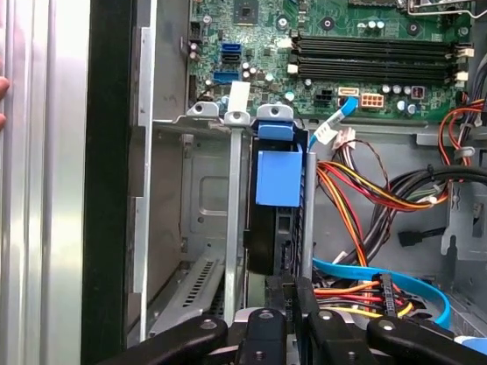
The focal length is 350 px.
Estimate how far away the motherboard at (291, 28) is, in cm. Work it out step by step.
Physical span: about 24.5 cm
Edge pixels: (190, 26), (471, 34)
Apparent span = sqrt((471 - 190)^2 + (34 - 26)^2) = 281 px
Distance = focal length * physical span / apparent span = 350 * 24.5 / 281 = 30.5 cm
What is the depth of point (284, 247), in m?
0.17
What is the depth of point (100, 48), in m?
0.15
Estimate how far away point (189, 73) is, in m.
0.30
